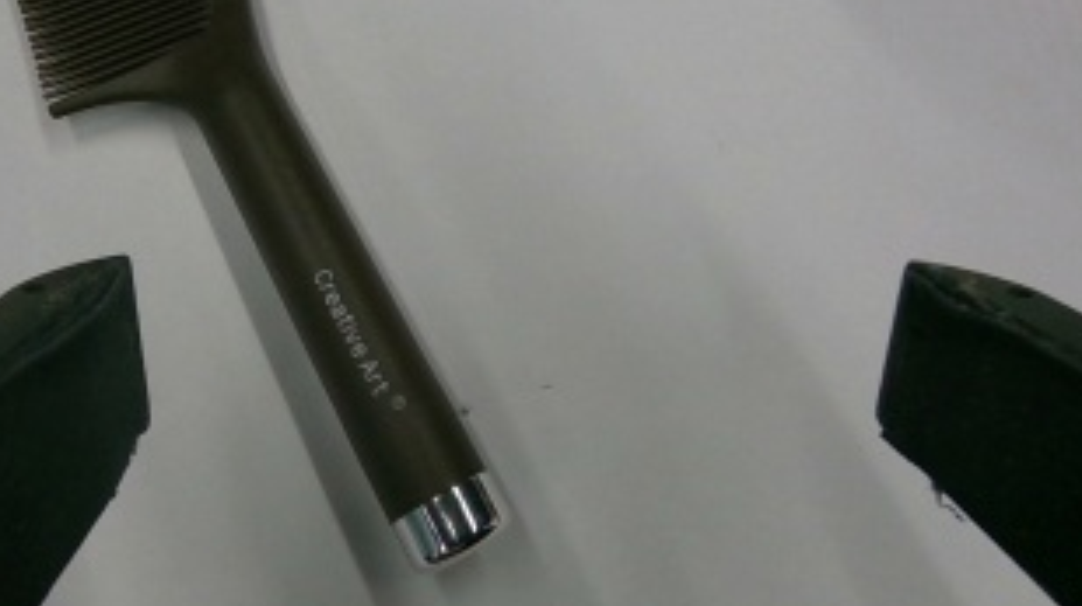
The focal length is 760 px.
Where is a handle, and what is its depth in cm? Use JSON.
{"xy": [393, 408], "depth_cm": 13.0}
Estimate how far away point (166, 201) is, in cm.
16.1
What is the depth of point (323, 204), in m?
0.147
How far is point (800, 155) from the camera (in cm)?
18.5
